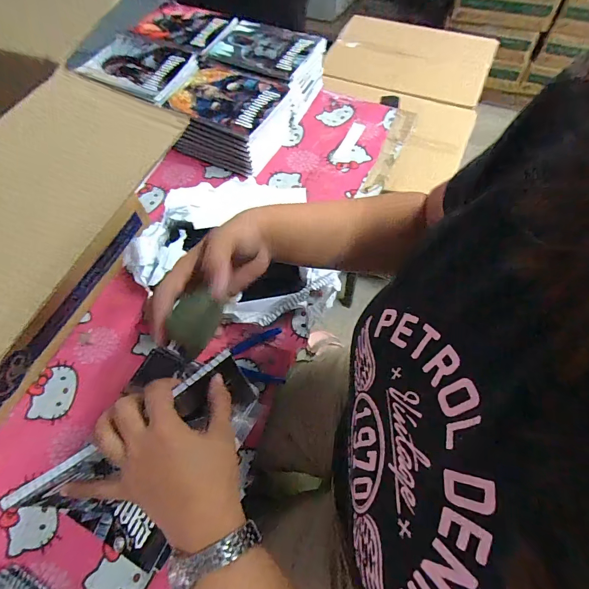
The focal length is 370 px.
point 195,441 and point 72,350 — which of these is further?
point 72,350

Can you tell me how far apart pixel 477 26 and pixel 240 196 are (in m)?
1.566

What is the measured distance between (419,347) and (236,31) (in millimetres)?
827

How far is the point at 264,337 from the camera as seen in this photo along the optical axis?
0.568 metres

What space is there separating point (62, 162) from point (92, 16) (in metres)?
0.217

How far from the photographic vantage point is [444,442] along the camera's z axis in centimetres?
20.3

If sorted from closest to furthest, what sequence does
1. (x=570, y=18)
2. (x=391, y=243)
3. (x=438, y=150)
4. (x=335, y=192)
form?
(x=391, y=243) → (x=335, y=192) → (x=438, y=150) → (x=570, y=18)

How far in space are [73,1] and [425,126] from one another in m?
0.854

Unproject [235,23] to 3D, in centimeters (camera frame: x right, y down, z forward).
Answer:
(-12.8, -58.2, 79.5)

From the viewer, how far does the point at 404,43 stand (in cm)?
121.8

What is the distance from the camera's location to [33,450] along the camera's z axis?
0.508m

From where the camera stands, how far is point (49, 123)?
1.419ft

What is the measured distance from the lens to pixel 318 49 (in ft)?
2.450

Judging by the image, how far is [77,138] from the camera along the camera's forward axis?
0.450m

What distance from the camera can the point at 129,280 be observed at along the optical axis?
63.6 cm

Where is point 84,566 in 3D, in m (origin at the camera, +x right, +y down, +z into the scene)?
(-0.254, 0.328, 0.447)

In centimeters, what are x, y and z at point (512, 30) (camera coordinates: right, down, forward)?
(90.2, -109.4, 153.0)

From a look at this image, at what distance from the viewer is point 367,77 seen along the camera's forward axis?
116.0 cm

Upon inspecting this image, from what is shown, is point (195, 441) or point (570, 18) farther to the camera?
point (570, 18)

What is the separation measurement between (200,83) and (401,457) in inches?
29.15

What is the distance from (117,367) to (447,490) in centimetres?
52.3

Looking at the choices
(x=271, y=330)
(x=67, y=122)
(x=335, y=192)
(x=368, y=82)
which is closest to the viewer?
(x=67, y=122)

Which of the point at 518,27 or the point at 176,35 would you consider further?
the point at 518,27
